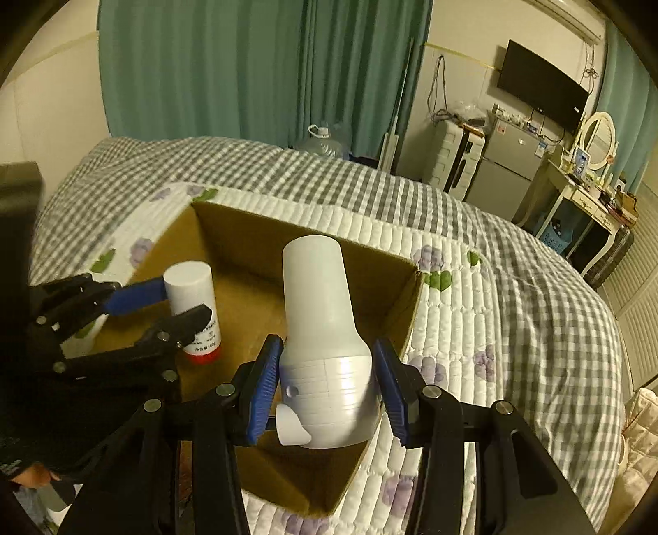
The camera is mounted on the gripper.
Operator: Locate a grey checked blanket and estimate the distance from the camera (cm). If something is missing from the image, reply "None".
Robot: (514,296), 26 centimeters
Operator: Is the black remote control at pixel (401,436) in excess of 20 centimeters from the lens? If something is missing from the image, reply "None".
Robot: None
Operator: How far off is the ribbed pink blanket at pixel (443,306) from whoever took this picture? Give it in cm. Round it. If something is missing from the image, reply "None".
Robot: None
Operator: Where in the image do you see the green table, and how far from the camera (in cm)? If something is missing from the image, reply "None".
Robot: None
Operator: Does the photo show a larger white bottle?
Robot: yes
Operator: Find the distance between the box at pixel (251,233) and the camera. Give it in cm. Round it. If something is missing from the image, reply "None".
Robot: 23 centimeters
